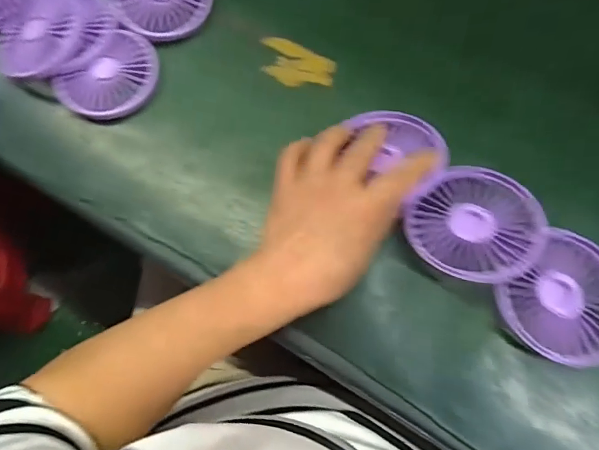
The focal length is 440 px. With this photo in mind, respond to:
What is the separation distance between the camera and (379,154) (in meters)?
0.34

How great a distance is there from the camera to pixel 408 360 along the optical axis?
1.096ft

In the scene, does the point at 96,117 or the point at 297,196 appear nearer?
the point at 297,196

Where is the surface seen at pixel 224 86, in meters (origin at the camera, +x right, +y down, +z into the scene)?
(-0.071, -0.130, 0.395)

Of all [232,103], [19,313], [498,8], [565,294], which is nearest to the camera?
[565,294]

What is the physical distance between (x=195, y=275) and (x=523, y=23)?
1.583 ft

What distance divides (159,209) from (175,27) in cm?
16.8

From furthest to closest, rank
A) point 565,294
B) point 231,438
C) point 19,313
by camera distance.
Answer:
point 19,313
point 565,294
point 231,438

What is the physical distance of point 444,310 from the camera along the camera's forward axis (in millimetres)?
341

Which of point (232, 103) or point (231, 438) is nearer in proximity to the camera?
point (231, 438)

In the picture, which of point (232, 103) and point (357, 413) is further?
point (232, 103)

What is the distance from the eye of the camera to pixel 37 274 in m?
0.97

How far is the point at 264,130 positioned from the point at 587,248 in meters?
0.26

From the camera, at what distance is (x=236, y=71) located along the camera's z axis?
39.8cm

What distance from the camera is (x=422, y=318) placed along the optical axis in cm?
34.0

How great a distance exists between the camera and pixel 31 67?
0.34 m

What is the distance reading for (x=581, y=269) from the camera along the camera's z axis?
1.128ft

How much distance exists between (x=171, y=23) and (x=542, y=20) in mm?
417

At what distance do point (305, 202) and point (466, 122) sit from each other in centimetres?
39.2

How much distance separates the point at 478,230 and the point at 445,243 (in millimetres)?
24

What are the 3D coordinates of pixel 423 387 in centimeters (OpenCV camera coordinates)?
(8.3, 11.0, 32.9)

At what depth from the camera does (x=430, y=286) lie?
0.34 m

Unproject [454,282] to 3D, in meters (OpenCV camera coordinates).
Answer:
(0.111, 0.040, 0.343)
